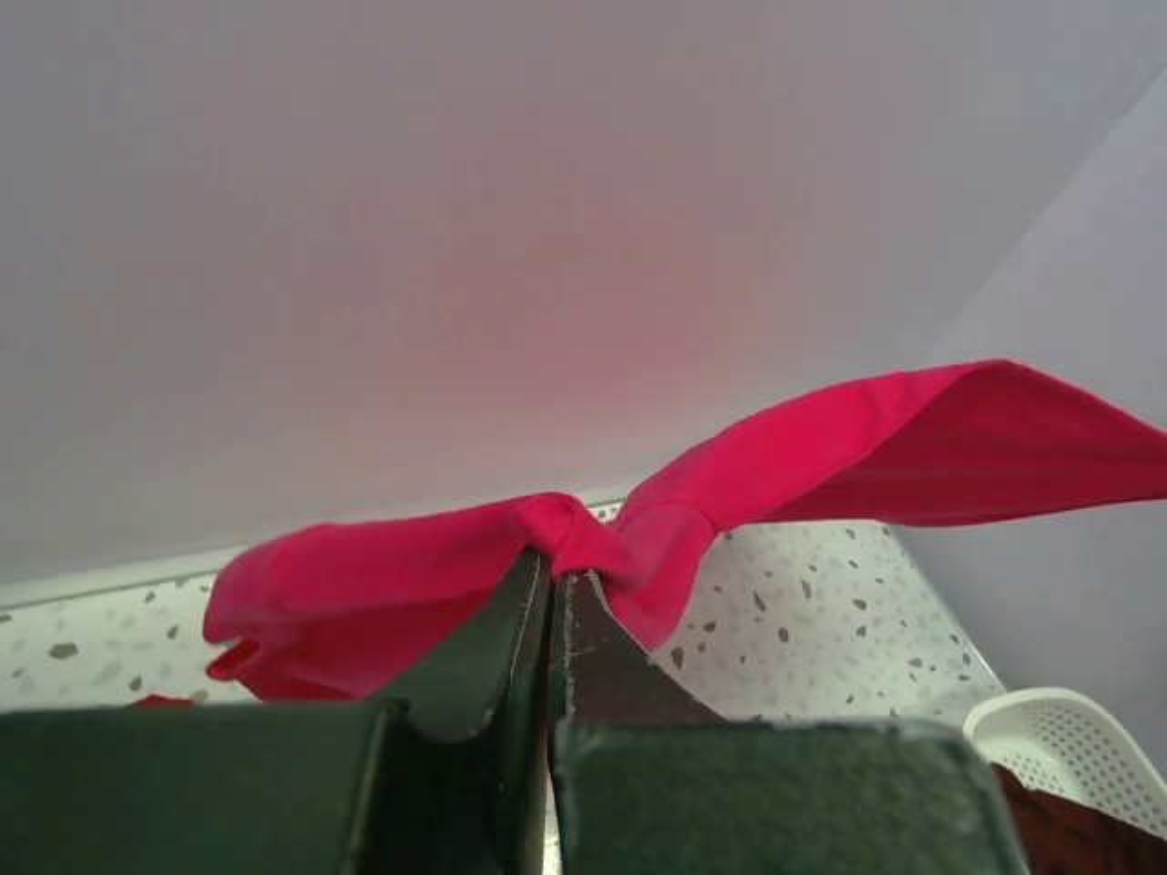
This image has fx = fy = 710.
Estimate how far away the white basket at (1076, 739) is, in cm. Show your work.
Real span ~ 11.5 cm
Edges: (1058, 796), (1094, 702)
Apparent span = sqrt((1094 - 1058)**2 + (796 - 702)**2) = 101 px
Depth = focal length * real span / apparent span = 710 * 11.5 / 101 = 80.8 cm
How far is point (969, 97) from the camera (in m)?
0.612
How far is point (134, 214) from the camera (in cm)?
41.2
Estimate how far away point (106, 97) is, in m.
0.362
